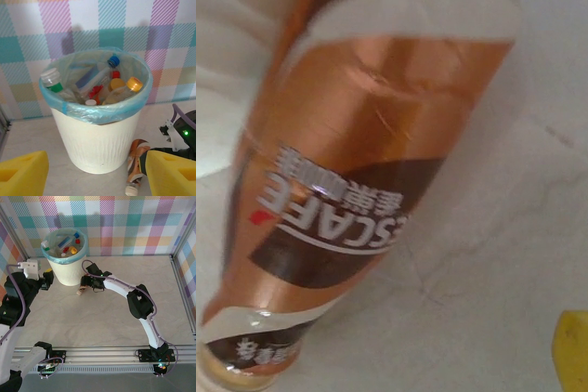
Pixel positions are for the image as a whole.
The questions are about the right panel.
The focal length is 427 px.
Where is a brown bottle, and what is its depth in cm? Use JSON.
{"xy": [353, 163], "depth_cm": 10.3}
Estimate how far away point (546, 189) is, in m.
0.14
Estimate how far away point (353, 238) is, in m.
0.11
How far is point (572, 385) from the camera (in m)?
0.09
